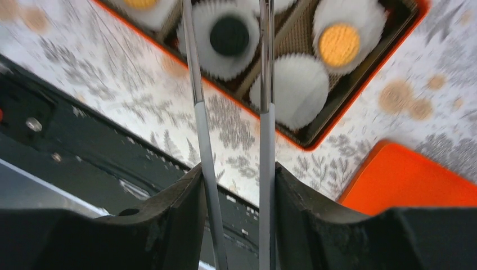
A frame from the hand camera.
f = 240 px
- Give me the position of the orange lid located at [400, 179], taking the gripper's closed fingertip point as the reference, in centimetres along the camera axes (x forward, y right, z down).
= [19.8, 23.0, 4.2]
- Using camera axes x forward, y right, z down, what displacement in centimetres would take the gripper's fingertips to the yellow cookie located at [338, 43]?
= [13.8, 11.7, -13.0]
